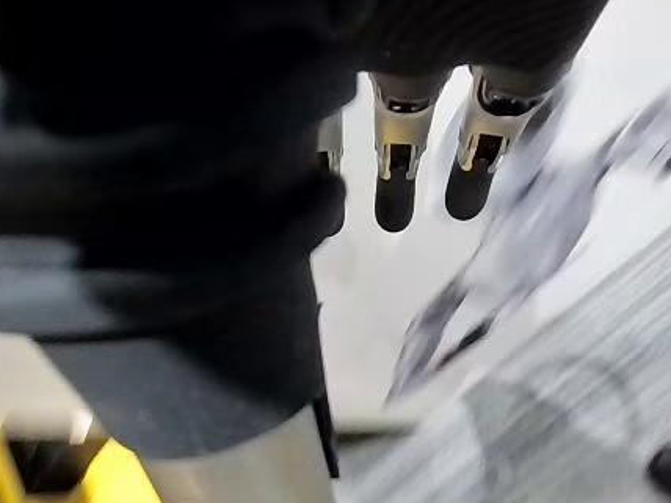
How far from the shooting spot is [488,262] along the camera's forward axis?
29.5 cm

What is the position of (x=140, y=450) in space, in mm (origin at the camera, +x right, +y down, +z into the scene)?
(-26, 27, 63)

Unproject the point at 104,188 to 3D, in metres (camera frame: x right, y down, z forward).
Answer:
(-0.022, -0.006, 0.048)

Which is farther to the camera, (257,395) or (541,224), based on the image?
(541,224)

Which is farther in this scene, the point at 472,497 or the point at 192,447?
the point at 472,497

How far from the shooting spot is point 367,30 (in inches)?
2.54

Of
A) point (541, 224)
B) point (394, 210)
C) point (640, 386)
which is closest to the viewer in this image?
point (394, 210)

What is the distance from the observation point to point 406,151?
13.7cm

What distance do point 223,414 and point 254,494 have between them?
16 millimetres

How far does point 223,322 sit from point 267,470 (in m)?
0.025

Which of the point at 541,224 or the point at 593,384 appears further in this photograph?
the point at 593,384

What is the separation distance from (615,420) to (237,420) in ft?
1.788

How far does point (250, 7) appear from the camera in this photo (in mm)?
47

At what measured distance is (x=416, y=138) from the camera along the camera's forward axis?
0.434ft

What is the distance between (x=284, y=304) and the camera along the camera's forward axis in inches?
2.37

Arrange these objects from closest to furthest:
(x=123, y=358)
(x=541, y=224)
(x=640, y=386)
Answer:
(x=123, y=358) → (x=541, y=224) → (x=640, y=386)

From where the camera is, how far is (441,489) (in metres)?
0.541

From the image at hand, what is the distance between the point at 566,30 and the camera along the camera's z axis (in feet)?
0.234

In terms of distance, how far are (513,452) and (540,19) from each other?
547 millimetres

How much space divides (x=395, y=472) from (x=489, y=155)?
544 mm

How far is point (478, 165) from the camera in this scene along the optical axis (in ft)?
0.444

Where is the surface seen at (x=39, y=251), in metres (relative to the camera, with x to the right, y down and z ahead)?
(-0.030, 0.000, 0.051)

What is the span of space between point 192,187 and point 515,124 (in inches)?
3.67
